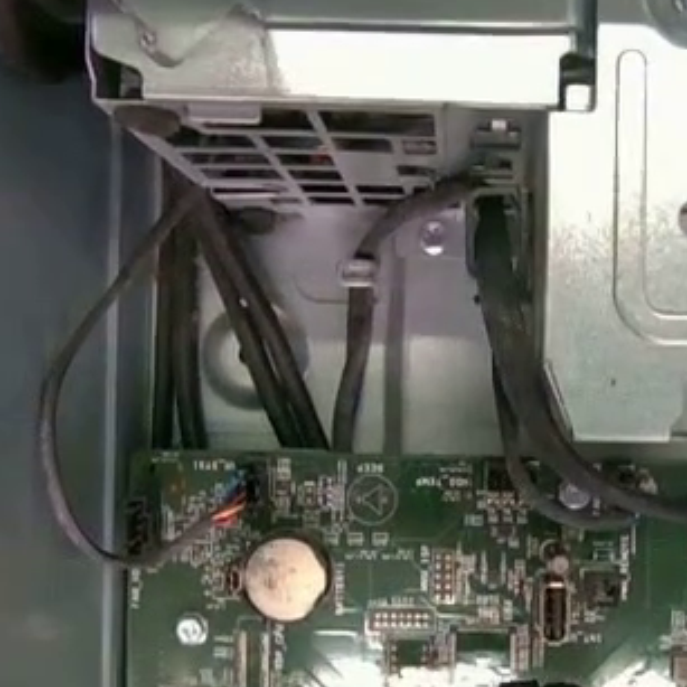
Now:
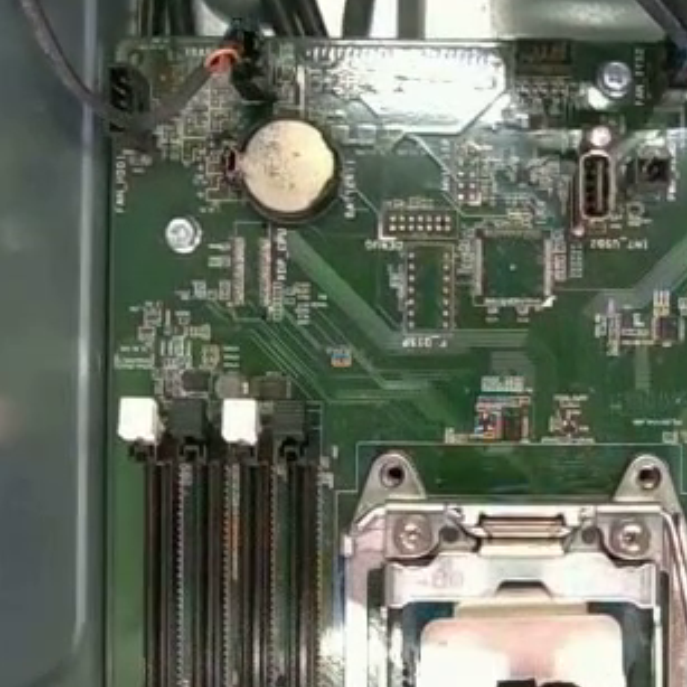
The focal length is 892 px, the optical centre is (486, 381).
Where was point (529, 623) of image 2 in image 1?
out of view
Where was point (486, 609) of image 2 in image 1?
out of view
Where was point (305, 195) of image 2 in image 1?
[300, 606]
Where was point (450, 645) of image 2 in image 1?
out of view
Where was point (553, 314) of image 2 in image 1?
out of view
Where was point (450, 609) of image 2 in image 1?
out of view
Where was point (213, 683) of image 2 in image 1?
out of view
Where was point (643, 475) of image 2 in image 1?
out of view
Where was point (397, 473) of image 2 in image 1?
out of view
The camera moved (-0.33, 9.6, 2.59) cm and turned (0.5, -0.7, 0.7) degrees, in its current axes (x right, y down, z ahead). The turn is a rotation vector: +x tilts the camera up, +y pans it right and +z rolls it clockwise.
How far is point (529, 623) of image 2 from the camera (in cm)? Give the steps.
In image 1: out of view, so can't triangulate
Depth by eye ≈ 18.7 cm
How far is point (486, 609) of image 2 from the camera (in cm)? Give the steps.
In image 1: out of view, so can't triangulate
Depth by eye ≈ 18.7 cm
